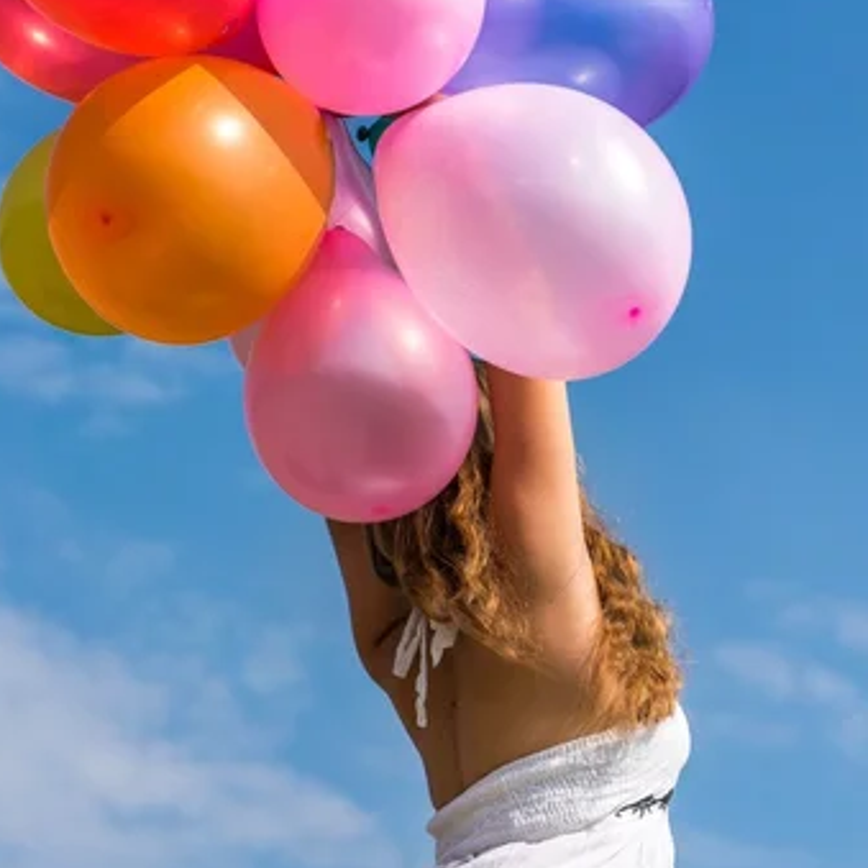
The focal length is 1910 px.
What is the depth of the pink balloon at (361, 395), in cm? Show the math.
Opposite edges: (271, 312), (445, 487)
Physical size ≈ 31.7 cm
Size in pixels = √((445 - 271)² + (487 - 312)²) = 247 px
Depth = focal length · physical size / size in pixels = 1910 · 31.7 / 247 = 245.1 cm
